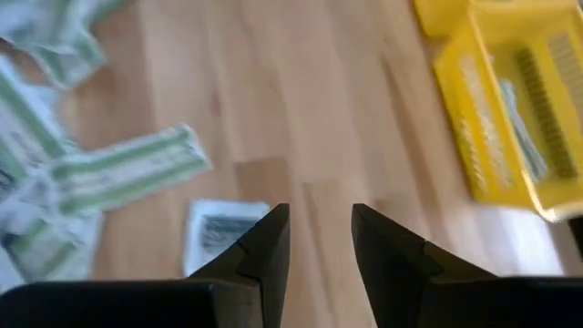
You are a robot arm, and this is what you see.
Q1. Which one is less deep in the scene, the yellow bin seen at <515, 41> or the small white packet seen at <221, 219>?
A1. small white packet

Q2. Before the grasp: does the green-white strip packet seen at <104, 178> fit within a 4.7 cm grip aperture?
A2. yes

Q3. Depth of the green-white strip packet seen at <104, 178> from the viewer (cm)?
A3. 17.2

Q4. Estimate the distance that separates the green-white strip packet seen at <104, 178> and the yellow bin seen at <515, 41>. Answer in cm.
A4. 33.5

